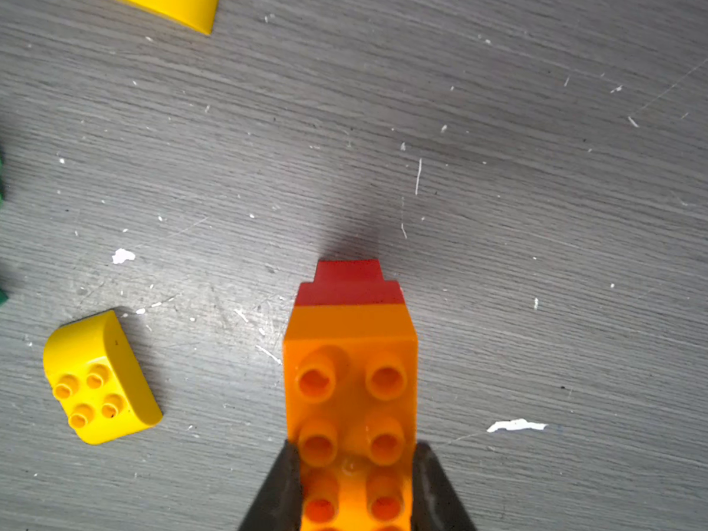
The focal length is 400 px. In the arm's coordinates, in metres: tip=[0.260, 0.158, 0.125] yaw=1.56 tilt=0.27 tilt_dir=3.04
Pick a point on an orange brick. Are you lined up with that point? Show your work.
Orange brick: pixel (351, 386)
Going straight down, the gripper lands at: (365, 461)
Error right in the picture ≈ -0.003 m
Error up in the picture ≈ 0.020 m
Picture right, in the arm's axes = (cos(yaw), sin(yaw)) = (cos(1.56), sin(1.56)) = (0.011, 1.000)
Picture up, in the arm's axes = (-sin(yaw), cos(yaw)) = (-1.000, 0.011)
Move = error right · picture right + error up · picture up = -0.003 · (0.011, 1.000) + 0.020 · (-1.000, 0.011) = (-0.020, -0.003) m
Target = tip + move = (0.260, 0.158) + (-0.020, -0.003) = (0.240, 0.155) m
Distance to move = √((-0.020)² + (-0.003)²) = 0.02022 m
Lined up (within 0.02 m)? 0.02022 ≥ 0.02, so no
